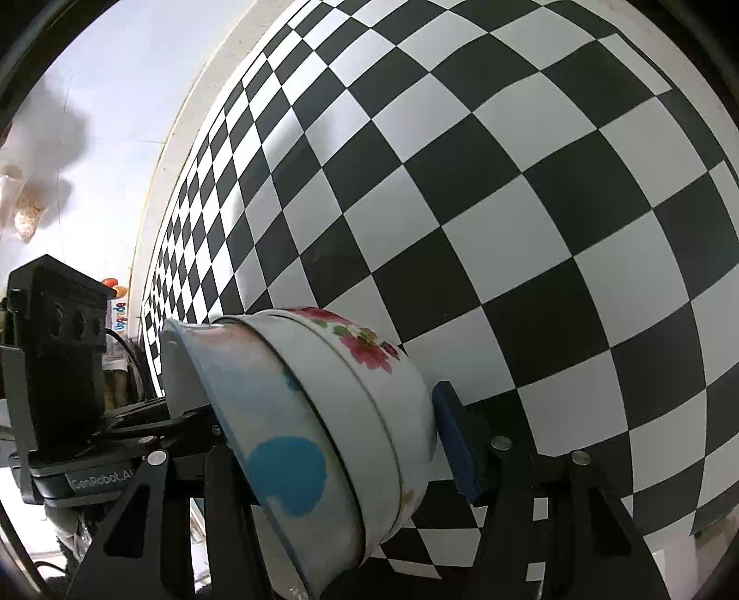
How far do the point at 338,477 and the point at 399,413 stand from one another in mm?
33

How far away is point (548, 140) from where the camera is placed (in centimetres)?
8.4

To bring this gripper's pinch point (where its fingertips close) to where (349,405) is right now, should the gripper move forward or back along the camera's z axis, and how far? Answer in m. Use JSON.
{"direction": "back", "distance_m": 0.043}

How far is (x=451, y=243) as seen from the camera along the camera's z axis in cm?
11.8

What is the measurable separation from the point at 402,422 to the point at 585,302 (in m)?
0.084

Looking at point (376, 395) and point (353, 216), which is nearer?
point (376, 395)

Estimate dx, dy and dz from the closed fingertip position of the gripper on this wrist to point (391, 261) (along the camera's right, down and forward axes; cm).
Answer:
(1.0, -6.1, 0.7)

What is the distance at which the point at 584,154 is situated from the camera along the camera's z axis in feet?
0.249

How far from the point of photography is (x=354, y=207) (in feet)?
0.478

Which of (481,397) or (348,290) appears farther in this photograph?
(348,290)

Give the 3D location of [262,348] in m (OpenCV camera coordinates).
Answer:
(-0.033, 0.011, 0.085)

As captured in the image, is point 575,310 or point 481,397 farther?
point 481,397

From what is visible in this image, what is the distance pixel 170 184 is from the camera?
337 millimetres

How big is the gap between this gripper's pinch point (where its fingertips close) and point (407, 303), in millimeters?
44

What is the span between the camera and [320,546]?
66 mm

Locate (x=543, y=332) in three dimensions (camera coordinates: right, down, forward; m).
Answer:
(0.070, 0.008, 0.099)

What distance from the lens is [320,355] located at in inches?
3.59

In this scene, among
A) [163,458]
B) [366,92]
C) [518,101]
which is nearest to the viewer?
[163,458]

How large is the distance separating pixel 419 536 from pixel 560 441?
11.4cm

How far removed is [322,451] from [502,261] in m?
0.096

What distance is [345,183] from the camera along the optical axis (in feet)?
0.483

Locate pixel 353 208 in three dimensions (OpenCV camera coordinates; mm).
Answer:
(-8, -56, 146)

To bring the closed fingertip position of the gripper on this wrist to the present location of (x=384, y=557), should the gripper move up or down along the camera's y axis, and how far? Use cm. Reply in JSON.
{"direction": "down", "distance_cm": 15.7}

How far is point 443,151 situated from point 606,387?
0.125 meters

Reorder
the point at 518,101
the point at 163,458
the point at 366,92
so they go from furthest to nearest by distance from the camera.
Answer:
1. the point at 366,92
2. the point at 518,101
3. the point at 163,458

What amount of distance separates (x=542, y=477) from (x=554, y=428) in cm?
4.3

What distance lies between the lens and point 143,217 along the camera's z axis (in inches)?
14.61
